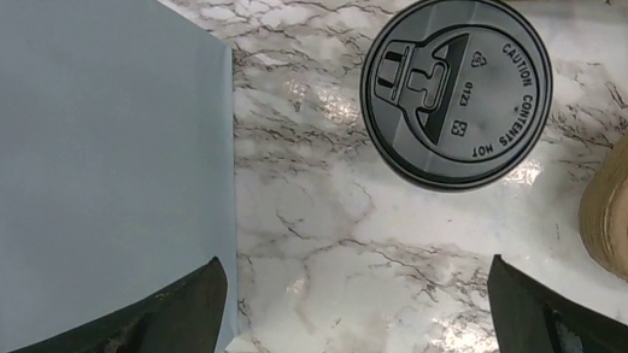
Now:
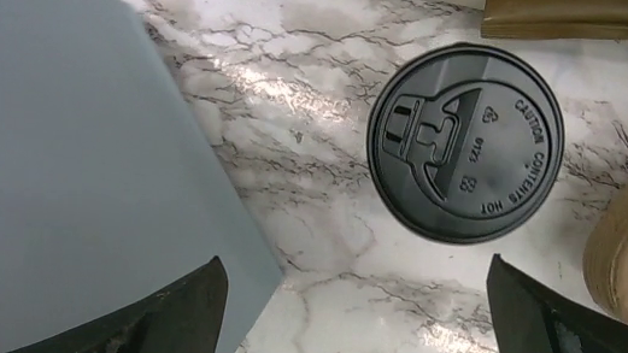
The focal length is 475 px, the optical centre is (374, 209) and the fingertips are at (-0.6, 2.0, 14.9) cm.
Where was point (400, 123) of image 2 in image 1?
[391, 68]
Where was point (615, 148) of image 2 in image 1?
[609, 109]
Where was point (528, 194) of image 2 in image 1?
[518, 137]
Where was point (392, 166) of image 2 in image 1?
[384, 111]
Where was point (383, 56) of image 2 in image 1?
[378, 24]
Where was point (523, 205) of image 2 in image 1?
[514, 147]
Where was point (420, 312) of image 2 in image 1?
[419, 277]
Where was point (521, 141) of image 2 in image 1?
[510, 84]
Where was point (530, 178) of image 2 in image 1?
[520, 121]
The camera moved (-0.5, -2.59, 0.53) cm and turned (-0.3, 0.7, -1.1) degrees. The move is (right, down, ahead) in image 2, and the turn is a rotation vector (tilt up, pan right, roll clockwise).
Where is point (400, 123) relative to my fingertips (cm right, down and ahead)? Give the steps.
In image 1: (391, 68)
Lens distortion: small
With the camera's turn undone = (391, 68) rotated by (0.3, -0.7, 1.1) degrees = (388, 66)
Disparity in y = 66 − 123 = -57 px
Pixels from centre = 66 − 209 = -143 px
Depth = (focal length × move down − pixels from centre × move ahead) ÷ disparity = (475 × (-2.59) − (-143) × 0.53) ÷ (-57) = (-1230.25 − (-75.79)) ÷ (-57) = -1154.46 ÷ (-57) = 20.3 cm
Right of the camera = (x − centre x) × depth ÷ focal length = (400 − 374) × 20.3 ÷ 475 = 1.1 cm
Down from the camera = (y − centre y) × depth ÷ focal length = (123 − 209) × 20.3 ÷ 475 = -3.7 cm
Offset = (right, down, depth) − fingertips = (1.1, -3.7, 20.3) − (-0.6, 2.0, 14.9) = (1.7, -5.7, 5.4) cm
Is that point where the fingertips would close? no
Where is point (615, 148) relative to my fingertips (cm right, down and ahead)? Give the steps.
In image 1: (609, 109)
Lens distortion: small
With the camera's turn undone = (609, 109) rotated by (0.3, -0.7, 1.1) degrees = (604, 111)
Disparity in y = 111 − 148 = -37 px
Pixels from centre = 111 − 209 = -98 px
Depth = (focal length × move down − pixels from centre × move ahead) ÷ disparity = (475 × (-2.59) − (-98) × 0.53) ÷ (-37) = (-1230.25 − (-51.94)) ÷ (-37) = -1178.31 ÷ (-37) = 31.8 cm
Right of the camera = (x − centre x) × depth ÷ focal length = (615 − 374) × 31.8 ÷ 475 = 16.1 cm
Down from the camera = (y − centre y) × depth ÷ focal length = (148 − 209) × 31.8 ÷ 475 = -4.1 cm
Offset = (right, down, depth) − fingertips = (16.1, -4.1, 31.8) − (-0.6, 2.0, 14.9) = (16.7, -6.1, 16.9) cm
Is that point where the fingertips would close? no
